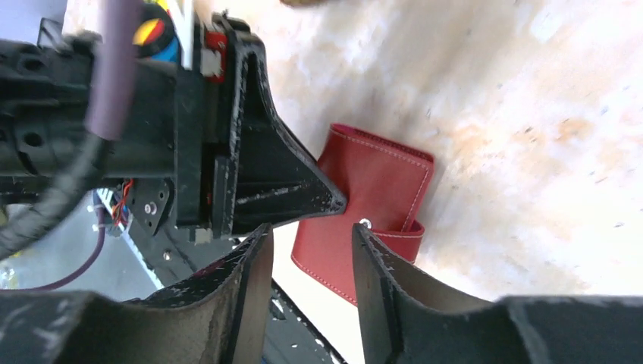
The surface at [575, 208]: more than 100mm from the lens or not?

yes

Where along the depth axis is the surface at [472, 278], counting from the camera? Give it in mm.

193

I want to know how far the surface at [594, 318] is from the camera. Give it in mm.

32

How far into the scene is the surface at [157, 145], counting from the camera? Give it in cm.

13.9

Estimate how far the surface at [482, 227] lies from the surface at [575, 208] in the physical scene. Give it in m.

0.045

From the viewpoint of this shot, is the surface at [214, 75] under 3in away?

no

